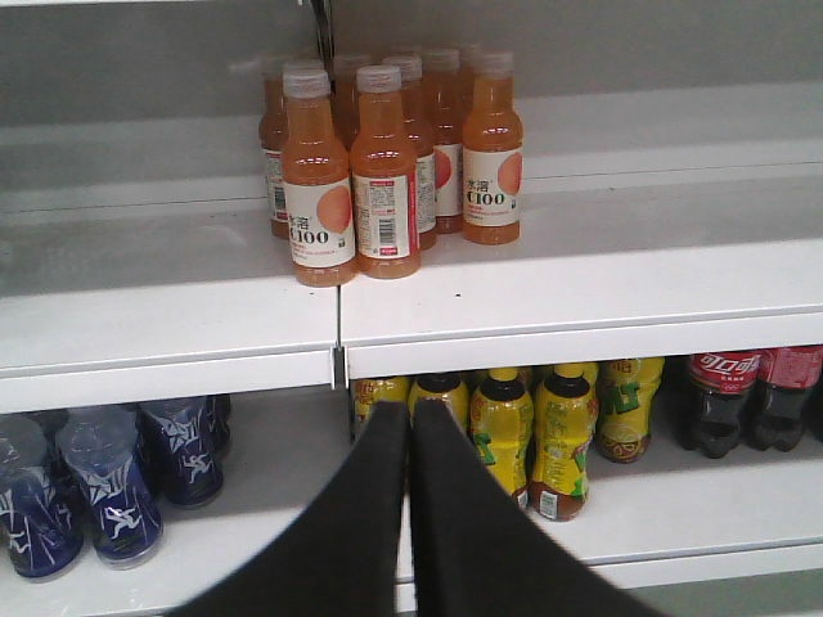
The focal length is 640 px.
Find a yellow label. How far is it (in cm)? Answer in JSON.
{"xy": [563, 420], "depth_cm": 66.4}
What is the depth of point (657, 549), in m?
0.692
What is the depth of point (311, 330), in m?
0.550
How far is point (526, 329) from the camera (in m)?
0.539
